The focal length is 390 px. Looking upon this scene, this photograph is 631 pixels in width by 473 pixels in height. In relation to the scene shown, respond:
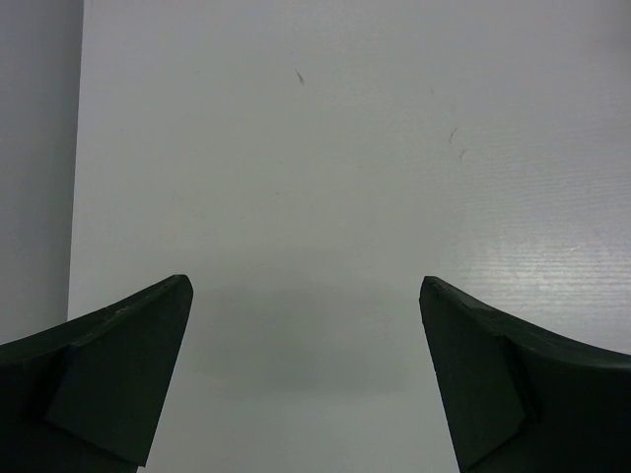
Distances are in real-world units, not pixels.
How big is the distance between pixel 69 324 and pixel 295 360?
22.1cm

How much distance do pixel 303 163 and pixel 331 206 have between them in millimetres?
44

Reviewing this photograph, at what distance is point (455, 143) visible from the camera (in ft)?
0.948

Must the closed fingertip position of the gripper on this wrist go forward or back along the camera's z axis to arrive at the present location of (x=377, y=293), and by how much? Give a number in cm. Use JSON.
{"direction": "forward", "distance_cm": 14.1}

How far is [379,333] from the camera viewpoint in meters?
0.287

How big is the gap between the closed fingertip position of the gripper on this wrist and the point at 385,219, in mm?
161

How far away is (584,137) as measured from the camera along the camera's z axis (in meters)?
0.268

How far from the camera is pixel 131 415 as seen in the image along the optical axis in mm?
104

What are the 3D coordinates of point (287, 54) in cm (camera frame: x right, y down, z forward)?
(-2.7, -16.2, 33.2)

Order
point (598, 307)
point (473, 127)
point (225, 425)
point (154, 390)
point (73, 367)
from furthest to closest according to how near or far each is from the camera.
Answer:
point (225, 425) → point (473, 127) → point (598, 307) → point (154, 390) → point (73, 367)

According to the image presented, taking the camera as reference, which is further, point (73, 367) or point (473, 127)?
point (473, 127)

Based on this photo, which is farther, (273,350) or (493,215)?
(273,350)

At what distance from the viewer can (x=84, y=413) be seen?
0.084 metres

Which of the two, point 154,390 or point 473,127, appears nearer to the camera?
point 154,390

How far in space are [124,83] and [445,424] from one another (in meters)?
0.410

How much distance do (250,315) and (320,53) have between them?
22.7cm

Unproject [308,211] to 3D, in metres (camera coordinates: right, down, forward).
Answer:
(-0.008, -0.025, 0.311)

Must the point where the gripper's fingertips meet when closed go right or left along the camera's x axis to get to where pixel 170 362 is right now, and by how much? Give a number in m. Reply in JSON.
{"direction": "left", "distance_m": 0.045}

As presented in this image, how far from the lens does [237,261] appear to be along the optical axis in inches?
12.67

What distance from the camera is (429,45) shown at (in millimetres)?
303

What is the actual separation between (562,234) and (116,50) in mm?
429

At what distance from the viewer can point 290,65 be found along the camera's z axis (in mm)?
330

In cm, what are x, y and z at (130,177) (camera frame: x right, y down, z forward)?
(-17.5, -6.0, 35.8)

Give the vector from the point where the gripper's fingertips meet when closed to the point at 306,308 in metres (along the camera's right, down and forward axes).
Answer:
(-0.004, 0.036, 0.154)

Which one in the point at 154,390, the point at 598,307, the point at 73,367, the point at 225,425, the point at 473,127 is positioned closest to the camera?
the point at 73,367

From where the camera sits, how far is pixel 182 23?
1.192 feet

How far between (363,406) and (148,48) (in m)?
0.377
